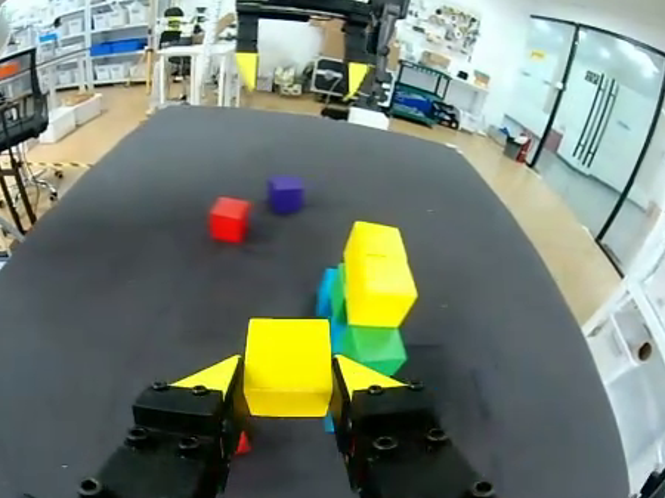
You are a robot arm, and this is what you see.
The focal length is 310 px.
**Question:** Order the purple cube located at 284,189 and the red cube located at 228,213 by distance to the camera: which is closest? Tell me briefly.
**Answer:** The red cube is nearer.

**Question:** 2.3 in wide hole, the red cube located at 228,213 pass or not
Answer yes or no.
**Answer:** Yes.

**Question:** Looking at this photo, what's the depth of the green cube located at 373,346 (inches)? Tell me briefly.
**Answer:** I'd say 6.5 in.

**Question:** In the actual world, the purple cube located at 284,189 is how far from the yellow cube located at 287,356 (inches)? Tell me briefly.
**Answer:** approx 9.9 in

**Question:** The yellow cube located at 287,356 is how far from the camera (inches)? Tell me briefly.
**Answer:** 4.0 in or so.

